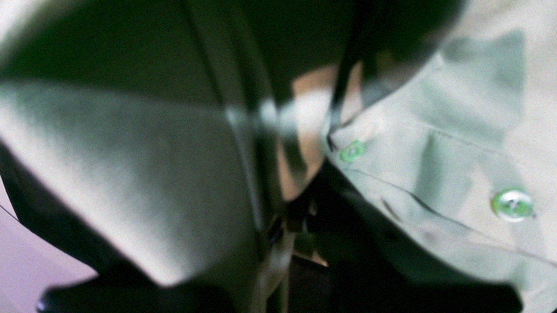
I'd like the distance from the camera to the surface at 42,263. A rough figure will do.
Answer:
435 millimeters or so.
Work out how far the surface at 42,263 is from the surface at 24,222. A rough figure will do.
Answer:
approx 98 millimeters
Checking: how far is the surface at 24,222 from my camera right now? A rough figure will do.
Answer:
Depth: 393 millimeters.
